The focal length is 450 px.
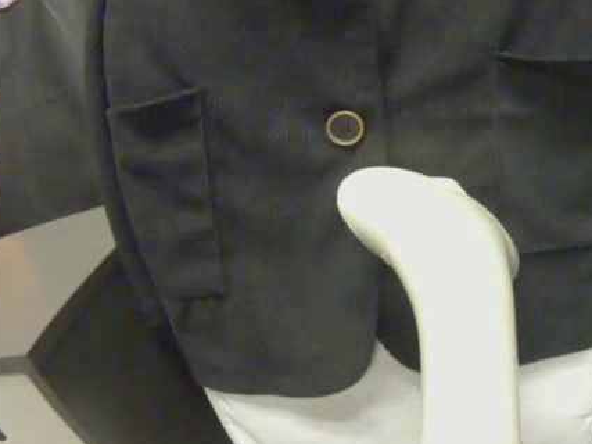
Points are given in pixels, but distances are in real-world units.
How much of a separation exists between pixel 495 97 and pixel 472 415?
213 mm

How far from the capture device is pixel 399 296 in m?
0.29

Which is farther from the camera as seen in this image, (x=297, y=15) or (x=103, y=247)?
(x=103, y=247)

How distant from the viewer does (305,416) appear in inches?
12.82

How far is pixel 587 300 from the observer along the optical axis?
0.26 metres

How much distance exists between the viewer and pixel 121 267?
0.38 metres

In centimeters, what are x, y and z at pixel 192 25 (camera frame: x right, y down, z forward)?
(-8.7, -15.2, 27.0)

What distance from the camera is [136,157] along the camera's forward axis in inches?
11.76

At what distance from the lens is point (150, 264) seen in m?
0.32

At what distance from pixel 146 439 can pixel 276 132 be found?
0.998 ft

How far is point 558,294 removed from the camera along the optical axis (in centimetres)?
26.3

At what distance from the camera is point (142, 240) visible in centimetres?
31.9

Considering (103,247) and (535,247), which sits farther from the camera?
(103,247)

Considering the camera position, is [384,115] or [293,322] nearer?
[384,115]

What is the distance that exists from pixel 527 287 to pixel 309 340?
6.15 inches

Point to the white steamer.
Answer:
(452, 380)

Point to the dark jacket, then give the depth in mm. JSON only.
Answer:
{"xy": [372, 103], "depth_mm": 258}

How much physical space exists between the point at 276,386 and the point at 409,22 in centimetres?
29.6

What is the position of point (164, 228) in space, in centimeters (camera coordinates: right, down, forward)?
(-9.6, 0.1, 30.9)
